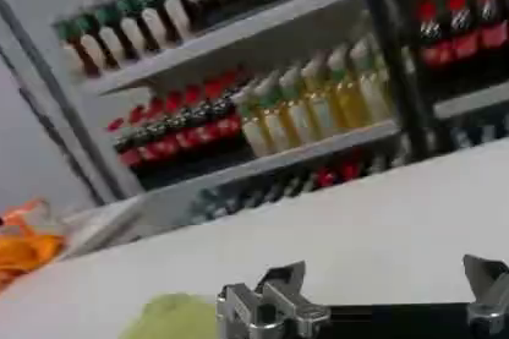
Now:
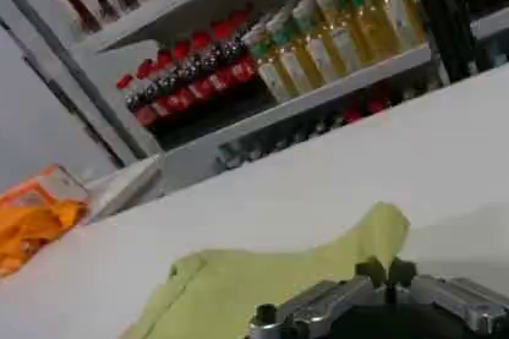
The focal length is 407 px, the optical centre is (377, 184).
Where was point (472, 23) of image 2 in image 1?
[435, 106]
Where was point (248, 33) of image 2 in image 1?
[238, 93]
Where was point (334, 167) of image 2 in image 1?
[296, 229]
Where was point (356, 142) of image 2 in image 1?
[317, 209]
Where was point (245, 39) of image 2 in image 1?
[234, 98]
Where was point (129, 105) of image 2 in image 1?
[116, 147]
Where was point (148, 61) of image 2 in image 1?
[140, 108]
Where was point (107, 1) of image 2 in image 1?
[111, 54]
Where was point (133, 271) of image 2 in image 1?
[110, 306]
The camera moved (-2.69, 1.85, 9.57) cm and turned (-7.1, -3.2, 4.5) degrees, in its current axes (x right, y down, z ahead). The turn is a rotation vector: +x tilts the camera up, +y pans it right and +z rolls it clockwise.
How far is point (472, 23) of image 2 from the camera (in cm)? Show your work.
In image 1: (435, 106)
Lens distortion: small
Corrected for the turn = (435, 106) rotated by (7.1, 3.2, -4.5) degrees = (452, 46)
Parallax in y = 46 - 23 = 23 px
Pixels from centre = 46 - 184 = -138 px
Depth = (focal length × move down - pixels from centre × move ahead) / parallax = (407 × 1.85 - (-138) × 9.57) / 23 = (752.95 - (-1320.66)) / 23 = 2073.61 / 23 = 90.2 cm
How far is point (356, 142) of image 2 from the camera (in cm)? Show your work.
In image 1: (317, 209)
Lens distortion: small
Corrected for the turn = (317, 209) rotated by (7.1, 3.2, -4.5) degrees = (340, 162)
Parallax in y = 162 - 142 = 20 px
Pixels from centre = 162 - 184 = -22 px
Depth = (focal length × move down - pixels from centre × move ahead) / parallax = (407 × 1.85 - (-22) × 9.57) / 20 = (752.95 - (-210.54)) / 20 = 963.49 / 20 = 48.2 cm
